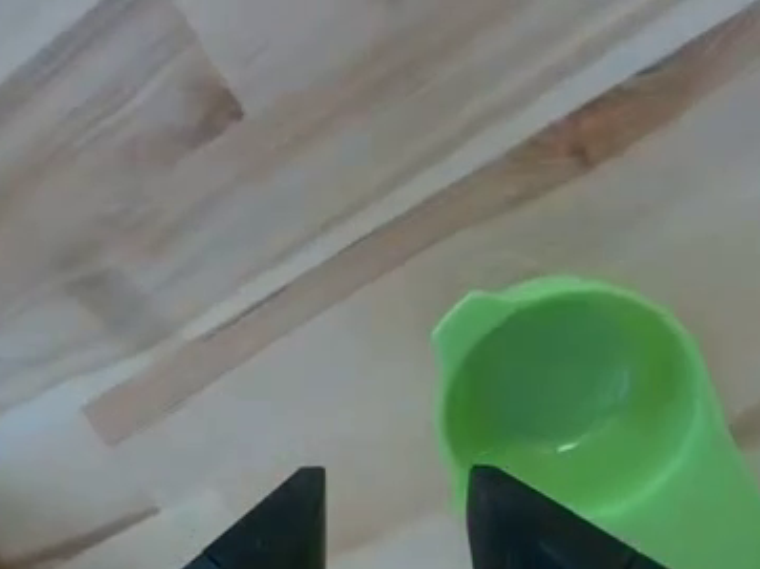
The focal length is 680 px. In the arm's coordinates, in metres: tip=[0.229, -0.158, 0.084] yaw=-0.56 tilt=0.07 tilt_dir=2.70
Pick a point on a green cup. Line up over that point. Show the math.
Green cup: at (603, 427)
Spot straight below the gripper: (401, 330)
Gap right in the image: about 0.057 m
Gap up in the image: about -0.023 m
Image right, in the arm's axes = (cos(yaw), sin(yaw)) = (cos(-0.56), sin(-0.56)) = (0.847, -0.531)
Image up, in the arm's axes = (-sin(yaw), cos(yaw)) = (0.531, 0.847)
Move = gap right * image right + gap up * image up = 0.057 * (0.847, -0.531) + (-0.023) * (0.531, 0.847) = (0.036, -0.050) m
Goal = tip + move = (0.229, -0.158) + (0.036, -0.050) = (0.265, -0.208) m
Distance to move = sqrt(0.036^2 + (-0.050)^2) = 0.062 m
Lined up to begin with (within 0.02 m)? 0.062 >= 0.02, so no
